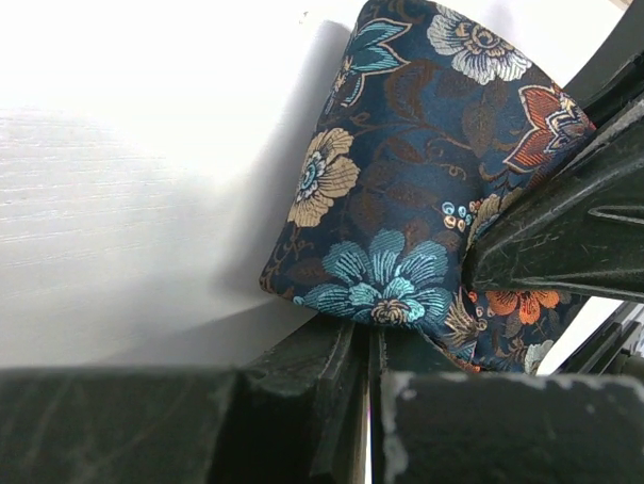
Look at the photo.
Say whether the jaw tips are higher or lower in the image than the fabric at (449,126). lower
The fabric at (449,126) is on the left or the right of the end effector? right
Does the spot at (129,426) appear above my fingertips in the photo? no
